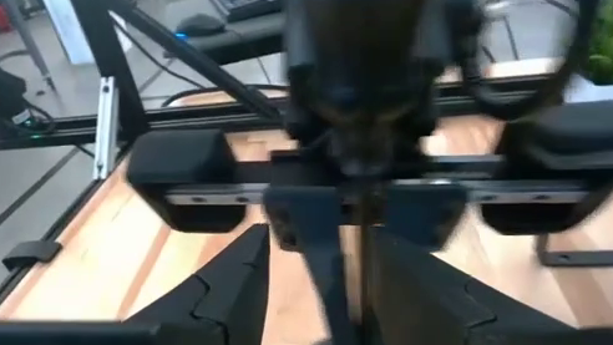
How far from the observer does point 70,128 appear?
0.65 metres

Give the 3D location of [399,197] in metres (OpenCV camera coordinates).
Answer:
(0.032, 0.009, 0.142)

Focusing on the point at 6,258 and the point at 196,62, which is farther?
the point at 196,62

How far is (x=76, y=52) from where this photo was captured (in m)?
3.74

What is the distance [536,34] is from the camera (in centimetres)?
285.4

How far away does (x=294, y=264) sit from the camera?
36.8 cm

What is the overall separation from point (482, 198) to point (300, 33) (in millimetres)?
95

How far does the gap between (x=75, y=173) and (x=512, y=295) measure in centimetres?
226.2

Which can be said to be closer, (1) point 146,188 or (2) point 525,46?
(1) point 146,188

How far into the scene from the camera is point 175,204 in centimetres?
16.9

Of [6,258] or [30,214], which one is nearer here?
[6,258]

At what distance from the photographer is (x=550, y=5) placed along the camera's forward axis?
3.34 metres

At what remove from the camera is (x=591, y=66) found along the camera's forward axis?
0.43 m

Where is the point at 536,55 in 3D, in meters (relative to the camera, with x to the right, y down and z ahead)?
(1.400, -0.717, 2.555)

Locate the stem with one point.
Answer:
[365, 270]

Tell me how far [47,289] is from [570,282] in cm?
45.5

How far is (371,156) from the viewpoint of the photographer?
14.1 centimetres

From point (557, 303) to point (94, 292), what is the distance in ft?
1.27
